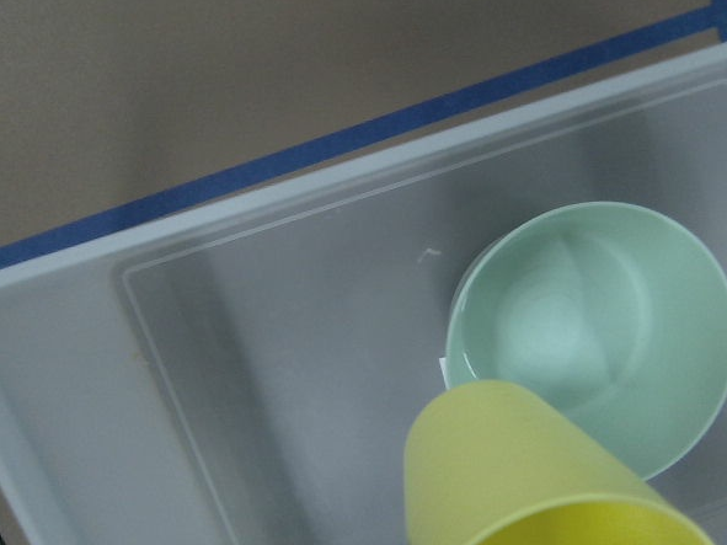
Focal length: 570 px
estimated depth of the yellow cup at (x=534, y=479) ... 130 millimetres
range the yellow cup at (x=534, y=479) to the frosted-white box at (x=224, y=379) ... 170 millimetres
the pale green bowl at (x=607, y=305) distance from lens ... 274 millimetres
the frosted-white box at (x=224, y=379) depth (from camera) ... 266 millimetres
